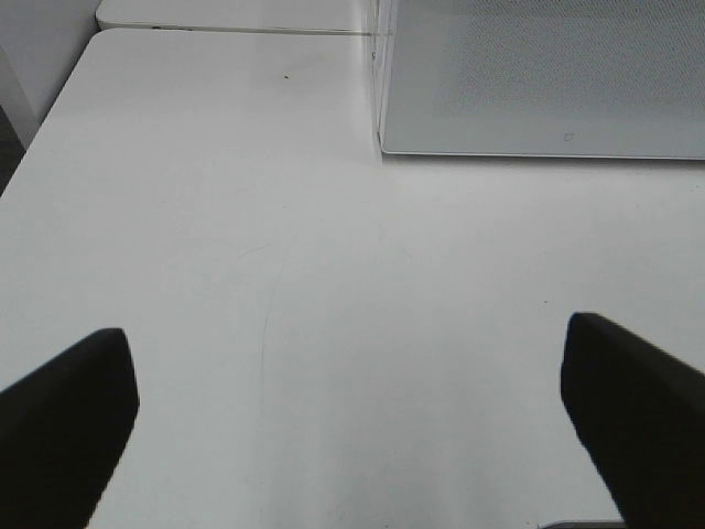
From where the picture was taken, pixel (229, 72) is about 639 mm away.
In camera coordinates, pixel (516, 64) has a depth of 459 mm.
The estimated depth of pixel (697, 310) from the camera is 431 mm.
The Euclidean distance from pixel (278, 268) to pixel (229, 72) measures 303 mm.
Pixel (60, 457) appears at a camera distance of 93 mm.
